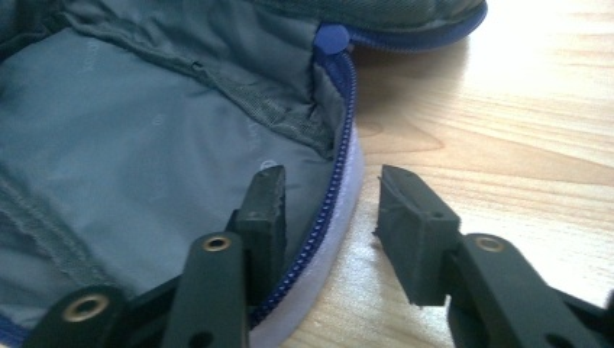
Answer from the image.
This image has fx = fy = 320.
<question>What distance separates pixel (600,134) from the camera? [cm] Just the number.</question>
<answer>12.4</answer>
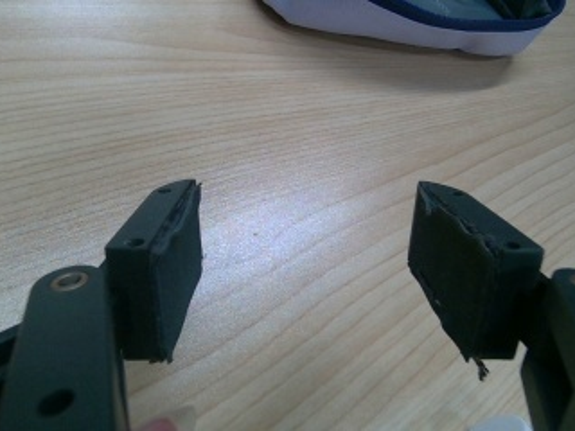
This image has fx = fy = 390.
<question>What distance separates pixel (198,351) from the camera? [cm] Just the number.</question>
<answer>11.8</answer>
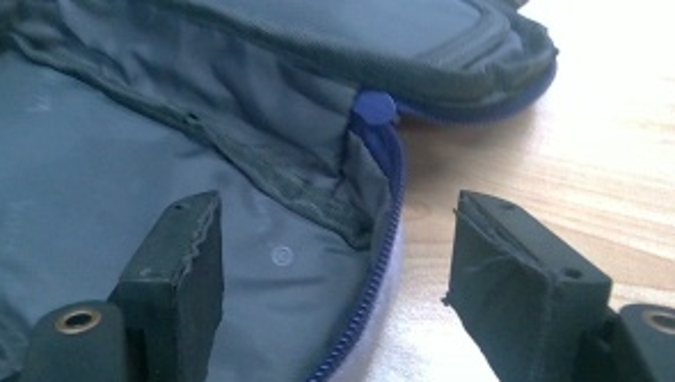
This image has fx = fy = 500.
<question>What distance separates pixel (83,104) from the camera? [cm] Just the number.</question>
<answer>19.2</answer>
